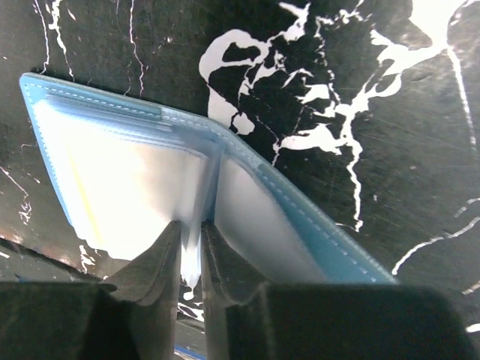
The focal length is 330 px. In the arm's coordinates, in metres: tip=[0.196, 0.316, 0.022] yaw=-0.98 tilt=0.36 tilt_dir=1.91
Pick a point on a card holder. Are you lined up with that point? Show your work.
Card holder: pixel (124, 181)
Spot straight below the gripper: (195, 212)
Error right in the picture ≈ -0.029 m
Error up in the picture ≈ 0.021 m
Picture right, in the arm's axes = (cos(yaw), sin(yaw)) = (cos(-0.98), sin(-0.98)) = (0.557, -0.830)
Picture up, in the arm's axes = (-sin(yaw), cos(yaw)) = (0.830, 0.557)
Move = error right × picture right + error up × picture up = -0.029 × (0.557, -0.830) + 0.021 × (0.830, 0.557) = (0.001, 0.036) m
New position = tip + move = (0.196, 0.316) + (0.001, 0.036) = (0.197, 0.352) m
Distance to move = √(0.001² + 0.036²) = 0.036 m
Lined up (within 0.02 m)? 0.036 ≥ 0.02, so no
